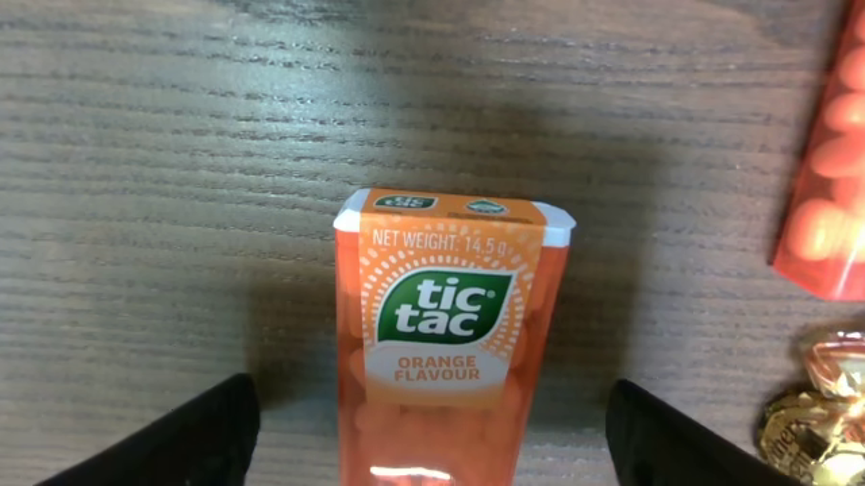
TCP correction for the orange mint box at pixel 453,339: right by 0.6cm / up by 2.5cm
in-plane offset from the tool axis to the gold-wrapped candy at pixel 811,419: right by 8.7cm / down by 0.4cm
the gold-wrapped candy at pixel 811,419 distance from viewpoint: 9.7cm
